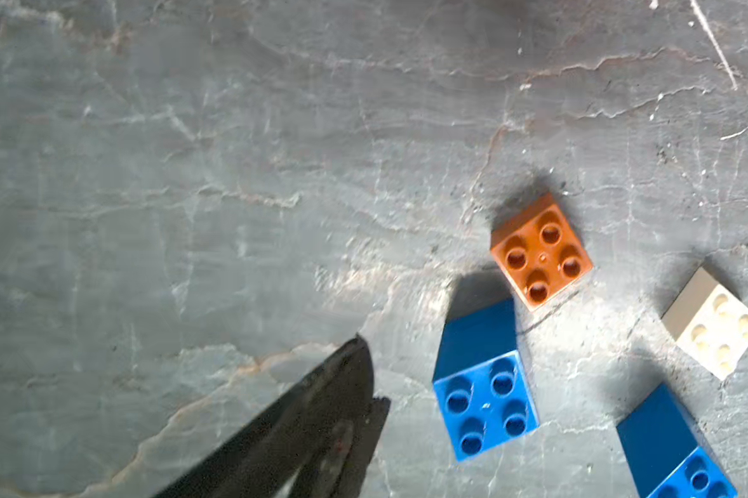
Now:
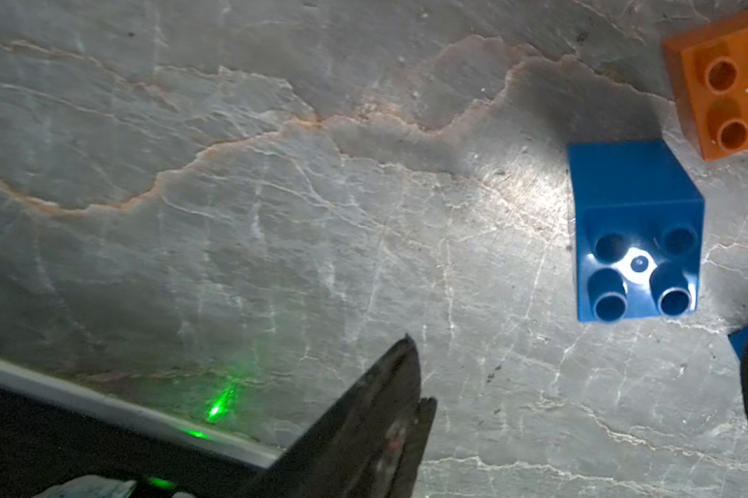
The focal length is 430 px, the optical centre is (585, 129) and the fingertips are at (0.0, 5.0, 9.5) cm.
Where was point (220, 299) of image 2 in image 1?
out of view
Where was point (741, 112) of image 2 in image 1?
[540, 274]
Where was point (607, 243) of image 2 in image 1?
[455, 402]
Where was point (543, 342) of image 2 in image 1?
[469, 483]
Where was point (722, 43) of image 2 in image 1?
[513, 237]
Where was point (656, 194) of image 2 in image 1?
[489, 354]
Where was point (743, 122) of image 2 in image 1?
[541, 283]
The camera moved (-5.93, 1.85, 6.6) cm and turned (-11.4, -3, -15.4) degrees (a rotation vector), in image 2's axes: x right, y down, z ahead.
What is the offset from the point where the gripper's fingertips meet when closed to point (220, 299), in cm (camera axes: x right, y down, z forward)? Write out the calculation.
In image 1: out of view, so can't triangulate
Estimated depth ≈ 14.1 cm
Right of the camera ≈ -12.0 cm
Down from the camera ≈ 5.3 cm
Offset = (right, down, depth) - fingertips = (-12.0, 5.3, 14.1) - (0.0, 5.0, 9.5) = (-12.0, 0.3, 4.6) cm
Between the fingers? no
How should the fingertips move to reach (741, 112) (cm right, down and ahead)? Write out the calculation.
In image 1: (540, 274)
Lens distortion: small
Without the rotation = (540, 274) rotated by (11.4, 3, 15.4) degrees = (540, 171)
Disparity in x = 540 - 741 = -201 px
Pixels from centre = 540 - 585 = -45 px
Depth = (focal length · move right - pixels from centre · move ahead) / disparity = (430 · (-5.93) - (-45) · 6.6) / (-201) = (-2549.9 - (-297)) / (-201) = -2252.9 / (-201) = 11.2 cm
Right of the camera = (x - centre x) · depth / focal length = (741 - 585) · 11.2 / 430 = 4.1 cm
Down from the camera = (y - centre y) · depth / focal length = (112 - 129) · 11.2 / 430 = -0.4 cm
Offset = (right, down, depth) - fingertips = (4.1, -0.4, 11.2) - (0.0, 5.0, 9.5) = (4.1, -5.4, 1.7) cm
Between the fingers? no
